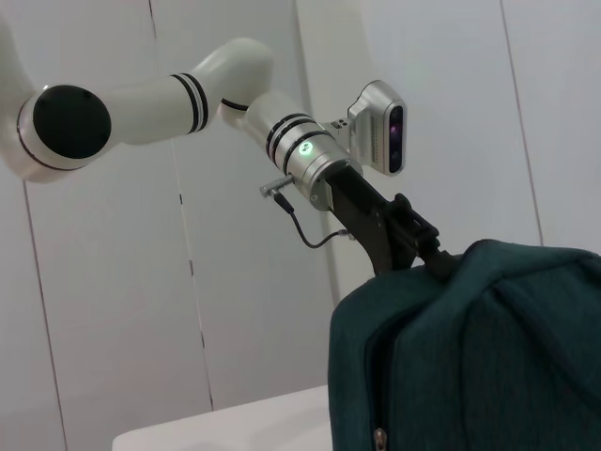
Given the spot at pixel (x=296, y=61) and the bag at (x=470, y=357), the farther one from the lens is the spot at pixel (x=296, y=61).
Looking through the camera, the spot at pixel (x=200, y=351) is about 1.46 metres away.
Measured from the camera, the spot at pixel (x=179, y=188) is 1.46 metres away.
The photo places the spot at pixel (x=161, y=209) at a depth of 1.45 metres.
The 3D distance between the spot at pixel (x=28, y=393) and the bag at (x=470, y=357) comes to 1.36 metres.
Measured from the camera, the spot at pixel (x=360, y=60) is 1.14 metres away.
